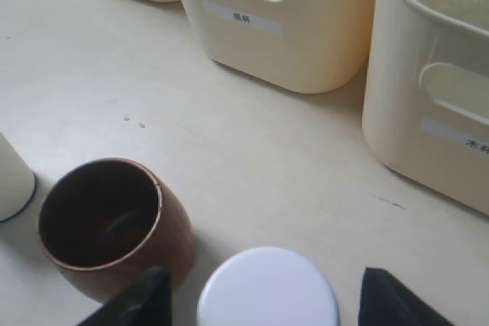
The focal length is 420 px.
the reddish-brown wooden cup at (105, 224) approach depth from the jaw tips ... 0.14 metres
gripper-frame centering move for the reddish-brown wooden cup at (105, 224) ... left by 0.10 metres / down by 0.04 metres
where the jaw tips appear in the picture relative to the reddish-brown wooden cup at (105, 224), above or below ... below
